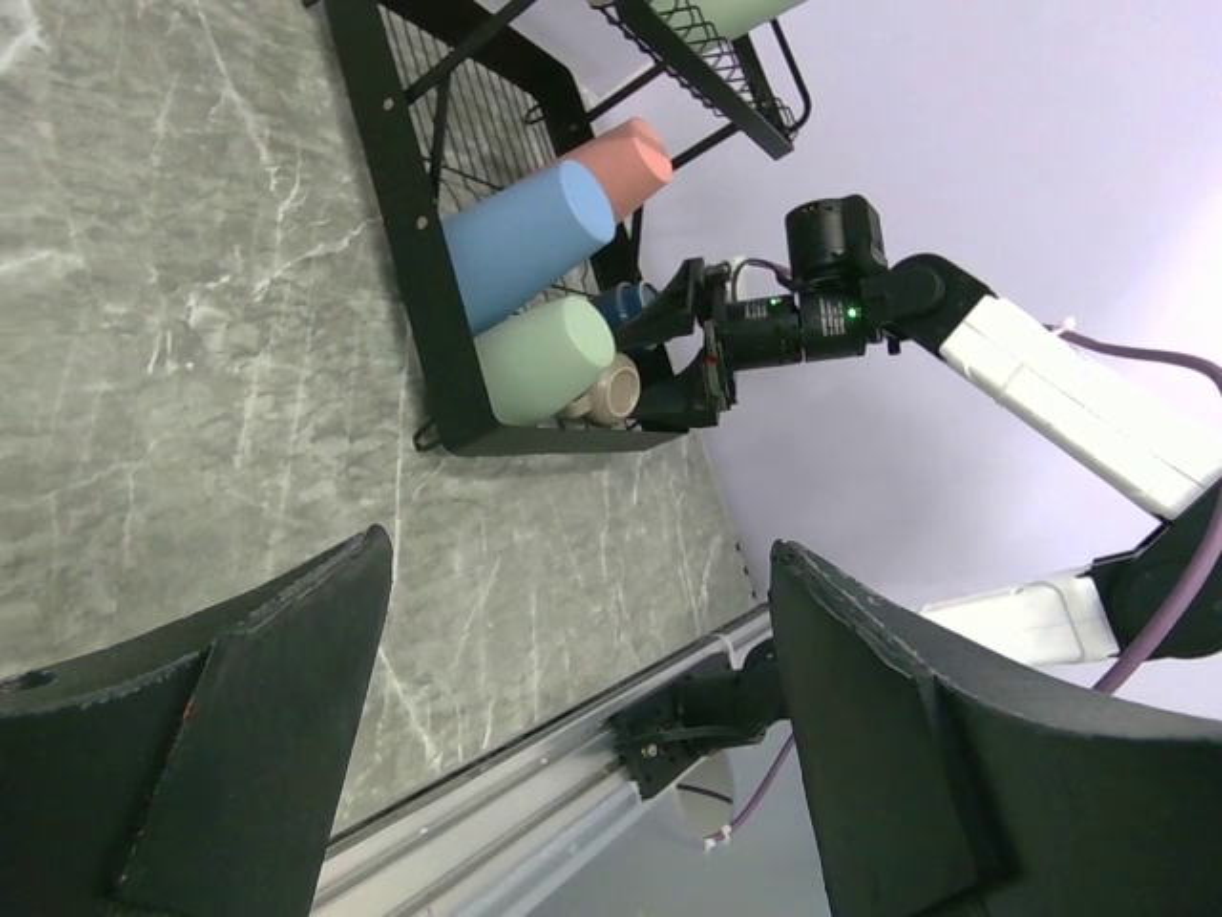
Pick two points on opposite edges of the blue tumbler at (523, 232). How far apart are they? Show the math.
Real span: about 6.8 cm
Edges: (503, 191), (549, 284)
Span in the image = sqrt((549 - 503)^2 + (284 - 191)^2) = 104 px
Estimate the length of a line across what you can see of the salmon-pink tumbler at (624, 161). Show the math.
Real span: about 6.4 cm
Edges: (601, 135), (653, 194)
Span in the image = sqrt((653 - 601)^2 + (194 - 135)^2) = 79 px
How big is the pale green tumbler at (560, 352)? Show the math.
Real span: about 9.2 cm
Edges: (487, 390), (610, 328)
Span in the image = sqrt((610 - 487)^2 + (390 - 328)^2) = 138 px
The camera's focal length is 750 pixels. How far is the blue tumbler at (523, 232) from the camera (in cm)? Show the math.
Depth = focal length * real span / span in the image = 750 * 6.8 / 104 = 49.0 cm
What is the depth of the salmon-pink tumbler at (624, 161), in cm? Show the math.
Depth = focal length * real span / span in the image = 750 * 6.4 / 79 = 60.8 cm
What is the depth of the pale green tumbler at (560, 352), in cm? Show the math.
Depth = focal length * real span / span in the image = 750 * 9.2 / 138 = 50.0 cm
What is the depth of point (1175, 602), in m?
0.425
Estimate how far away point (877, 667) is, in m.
0.089
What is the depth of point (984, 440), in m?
0.782
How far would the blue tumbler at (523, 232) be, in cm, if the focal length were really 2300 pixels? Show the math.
Depth = focal length * real span / span in the image = 2300 * 6.8 / 104 = 150.4 cm
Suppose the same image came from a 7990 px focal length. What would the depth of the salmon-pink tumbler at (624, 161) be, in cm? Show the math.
Depth = focal length * real span / span in the image = 7990 * 6.4 / 79 = 647.3 cm
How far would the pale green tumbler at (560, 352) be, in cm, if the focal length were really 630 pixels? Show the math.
Depth = focal length * real span / span in the image = 630 * 9.2 / 138 = 42.0 cm
